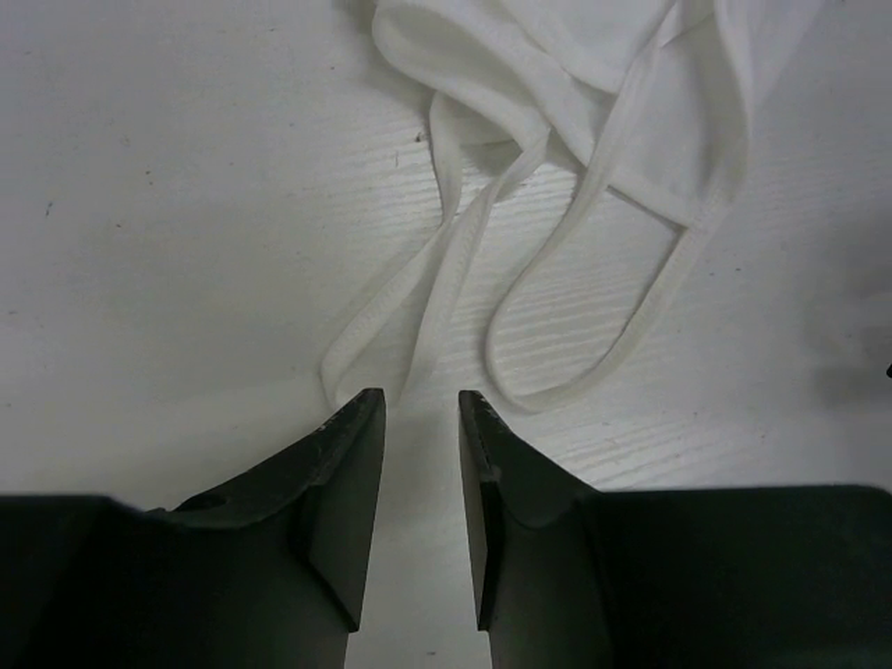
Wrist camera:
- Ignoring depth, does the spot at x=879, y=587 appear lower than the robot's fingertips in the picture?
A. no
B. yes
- B. yes
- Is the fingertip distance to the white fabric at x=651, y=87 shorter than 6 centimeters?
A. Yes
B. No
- B. No
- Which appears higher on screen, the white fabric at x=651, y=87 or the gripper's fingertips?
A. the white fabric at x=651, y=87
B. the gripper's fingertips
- A. the white fabric at x=651, y=87
